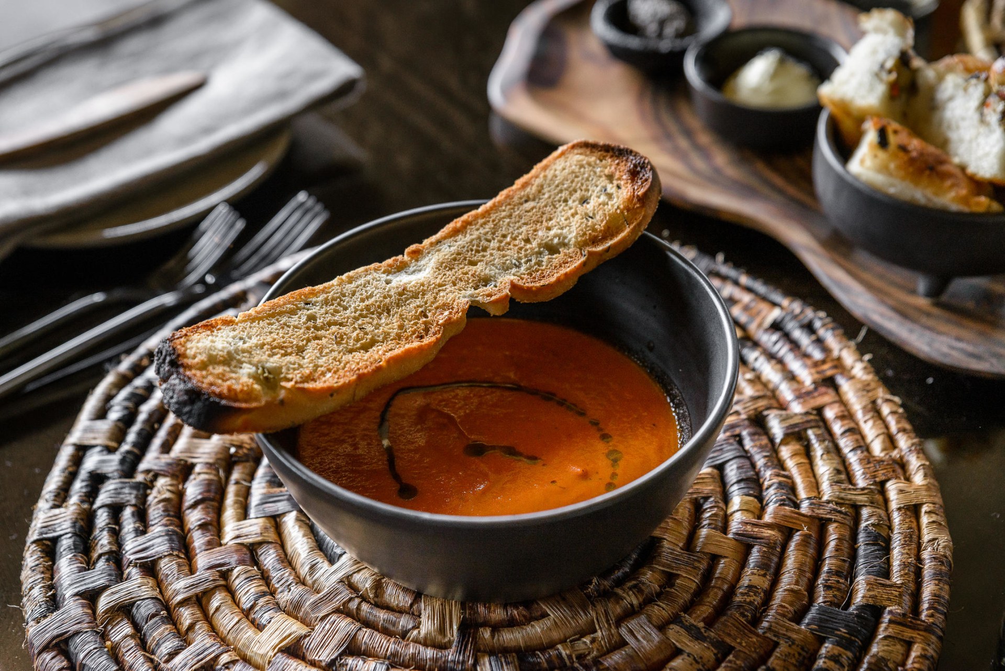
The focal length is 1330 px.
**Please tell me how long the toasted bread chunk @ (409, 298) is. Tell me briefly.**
It's about 7.1 inches long.

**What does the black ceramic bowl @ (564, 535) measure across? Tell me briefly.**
Approximately 5.4 inches.

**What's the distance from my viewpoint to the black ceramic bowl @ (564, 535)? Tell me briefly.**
About 15.0 inches.

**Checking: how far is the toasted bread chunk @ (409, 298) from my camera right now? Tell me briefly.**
About 17.7 inches.

